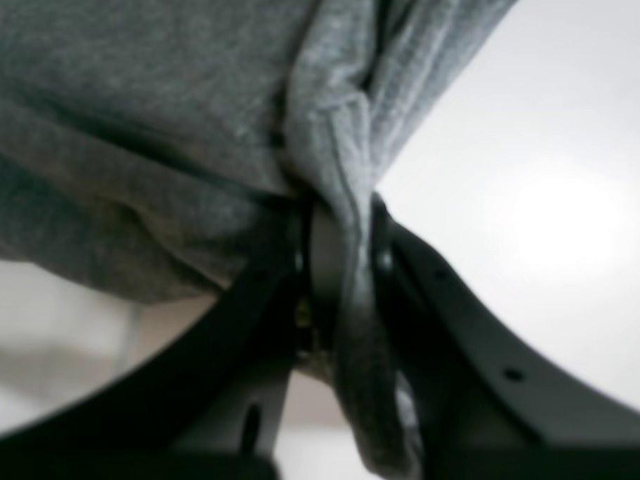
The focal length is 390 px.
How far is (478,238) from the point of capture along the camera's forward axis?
0.407 ft

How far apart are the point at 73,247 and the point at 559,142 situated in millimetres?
158

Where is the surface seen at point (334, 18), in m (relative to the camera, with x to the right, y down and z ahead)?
(0.004, -0.057, 0.099)

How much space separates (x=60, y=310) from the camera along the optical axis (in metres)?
0.15

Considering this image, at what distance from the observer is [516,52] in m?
0.11

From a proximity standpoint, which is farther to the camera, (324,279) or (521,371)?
(324,279)

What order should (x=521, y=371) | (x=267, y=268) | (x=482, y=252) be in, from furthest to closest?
1. (x=482, y=252)
2. (x=267, y=268)
3. (x=521, y=371)

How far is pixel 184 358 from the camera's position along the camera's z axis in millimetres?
63

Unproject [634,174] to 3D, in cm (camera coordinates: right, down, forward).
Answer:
(9.8, -2.1, 11.2)

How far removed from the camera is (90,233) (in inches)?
5.07

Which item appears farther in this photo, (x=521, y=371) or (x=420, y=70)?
(x=420, y=70)

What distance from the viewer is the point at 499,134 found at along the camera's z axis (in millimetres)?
118

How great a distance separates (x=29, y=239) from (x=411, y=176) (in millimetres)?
125

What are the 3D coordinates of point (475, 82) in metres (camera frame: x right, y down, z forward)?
(0.050, -0.050, 0.119)

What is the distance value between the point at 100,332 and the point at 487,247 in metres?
0.14

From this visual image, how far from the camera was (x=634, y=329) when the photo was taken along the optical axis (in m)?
0.12

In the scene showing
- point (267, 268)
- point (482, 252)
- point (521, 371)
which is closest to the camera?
point (521, 371)

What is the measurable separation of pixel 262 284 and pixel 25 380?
13.8 centimetres

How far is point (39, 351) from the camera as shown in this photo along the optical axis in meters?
0.16

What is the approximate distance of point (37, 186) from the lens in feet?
0.42

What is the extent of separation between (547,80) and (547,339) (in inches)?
3.27

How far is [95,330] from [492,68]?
16.8 centimetres

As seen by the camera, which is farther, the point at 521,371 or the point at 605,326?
the point at 605,326
